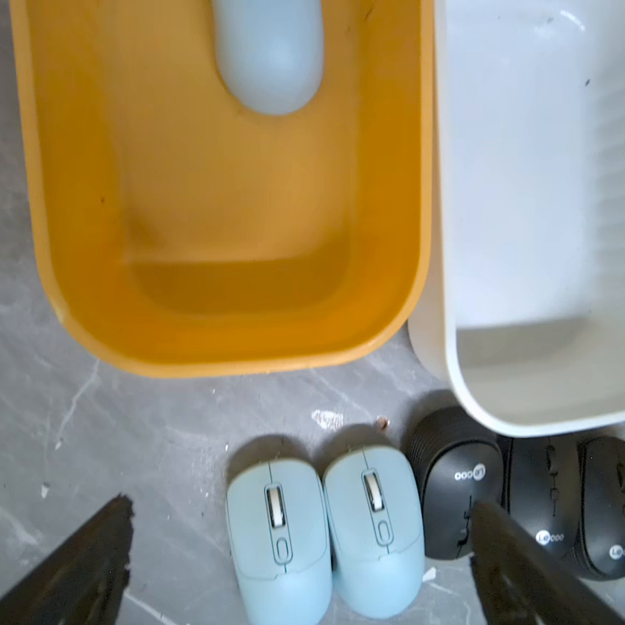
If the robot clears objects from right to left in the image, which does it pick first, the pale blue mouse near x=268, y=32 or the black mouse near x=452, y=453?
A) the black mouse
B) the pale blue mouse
A)
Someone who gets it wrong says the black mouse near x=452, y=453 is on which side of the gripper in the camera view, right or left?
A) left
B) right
A)
